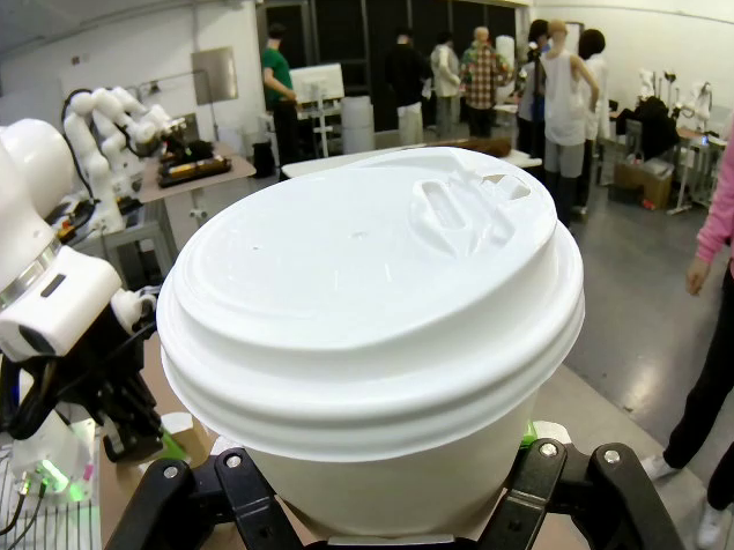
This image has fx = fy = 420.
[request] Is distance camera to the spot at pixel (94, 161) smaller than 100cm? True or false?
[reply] False
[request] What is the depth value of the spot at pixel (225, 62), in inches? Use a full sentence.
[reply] From the lens, the spot at pixel (225, 62) is about 206.1in away.
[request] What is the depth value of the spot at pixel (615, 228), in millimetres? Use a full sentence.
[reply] From the lens, the spot at pixel (615, 228) is about 3156mm away.
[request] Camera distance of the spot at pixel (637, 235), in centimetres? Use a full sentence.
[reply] The distance between the lens and the spot at pixel (637, 235) is 300.9cm.
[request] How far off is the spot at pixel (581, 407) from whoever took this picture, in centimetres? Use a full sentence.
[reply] Looking through the camera, the spot at pixel (581, 407) is about 162.8cm away.
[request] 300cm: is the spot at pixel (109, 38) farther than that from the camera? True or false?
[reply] True
